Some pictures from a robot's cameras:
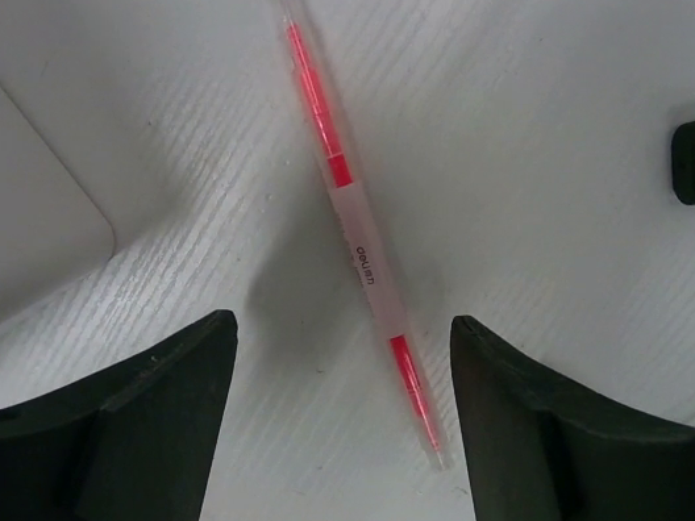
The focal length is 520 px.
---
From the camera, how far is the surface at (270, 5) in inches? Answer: 5.4
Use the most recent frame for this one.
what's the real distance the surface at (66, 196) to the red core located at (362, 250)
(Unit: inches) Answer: 3.3
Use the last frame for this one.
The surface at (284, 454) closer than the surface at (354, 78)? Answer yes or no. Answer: no
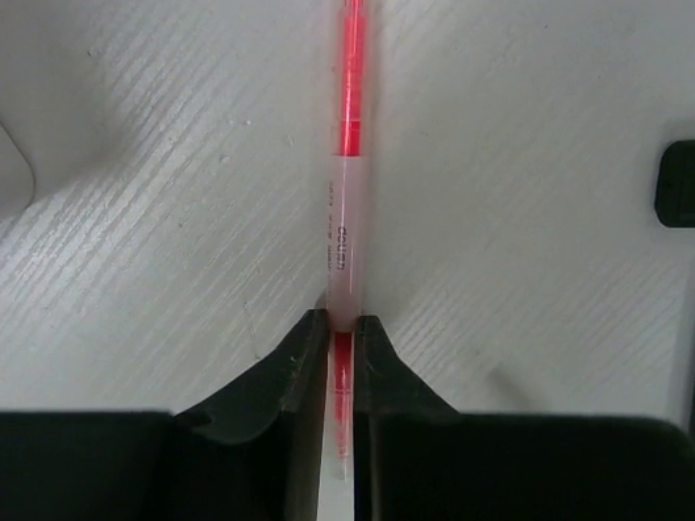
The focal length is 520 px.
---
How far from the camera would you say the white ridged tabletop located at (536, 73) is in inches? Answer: 5.1
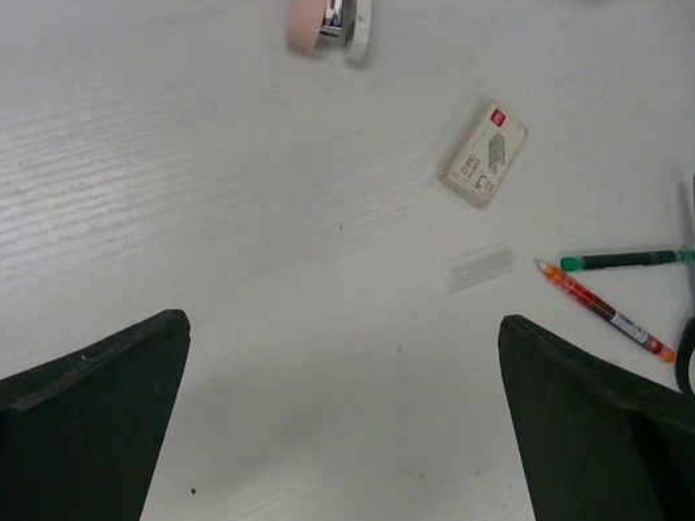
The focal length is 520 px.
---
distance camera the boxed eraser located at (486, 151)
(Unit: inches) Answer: 11.4
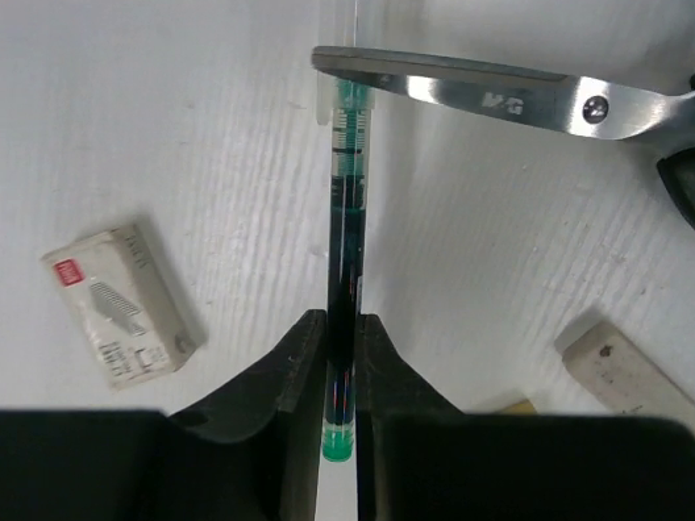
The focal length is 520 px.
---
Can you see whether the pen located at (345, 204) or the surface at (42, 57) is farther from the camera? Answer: surface at (42, 57)
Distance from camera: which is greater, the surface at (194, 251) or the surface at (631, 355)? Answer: surface at (194, 251)
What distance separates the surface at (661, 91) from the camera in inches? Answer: 5.5
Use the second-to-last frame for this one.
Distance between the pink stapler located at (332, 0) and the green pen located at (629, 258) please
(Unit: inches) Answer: 9.4
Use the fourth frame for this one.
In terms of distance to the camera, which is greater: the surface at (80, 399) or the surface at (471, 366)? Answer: surface at (80, 399)
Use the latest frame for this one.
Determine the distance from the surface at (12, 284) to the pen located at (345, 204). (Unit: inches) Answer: 5.8
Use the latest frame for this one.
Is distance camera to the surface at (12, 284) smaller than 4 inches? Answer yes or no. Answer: no
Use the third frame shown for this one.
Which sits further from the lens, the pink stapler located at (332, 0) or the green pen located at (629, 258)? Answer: green pen
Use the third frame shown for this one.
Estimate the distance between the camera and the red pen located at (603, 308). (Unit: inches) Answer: 12.5
